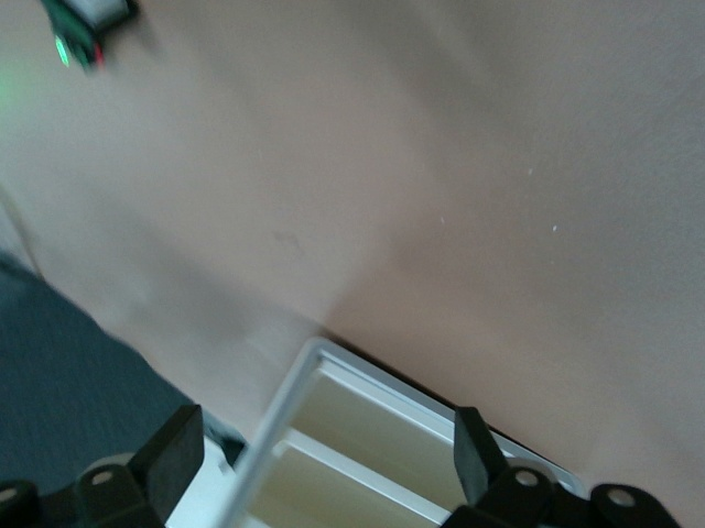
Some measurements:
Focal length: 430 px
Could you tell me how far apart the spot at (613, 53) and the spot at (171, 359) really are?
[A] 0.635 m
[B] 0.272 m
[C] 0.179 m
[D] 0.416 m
[A]
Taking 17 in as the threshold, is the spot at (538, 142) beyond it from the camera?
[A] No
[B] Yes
[A]
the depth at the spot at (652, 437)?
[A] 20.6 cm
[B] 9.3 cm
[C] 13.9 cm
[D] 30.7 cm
[D]
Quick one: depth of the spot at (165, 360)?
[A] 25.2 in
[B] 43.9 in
[A]
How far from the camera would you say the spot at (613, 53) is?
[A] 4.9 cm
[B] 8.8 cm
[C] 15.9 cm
[C]
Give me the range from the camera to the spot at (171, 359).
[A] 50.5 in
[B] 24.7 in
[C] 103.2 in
[B]
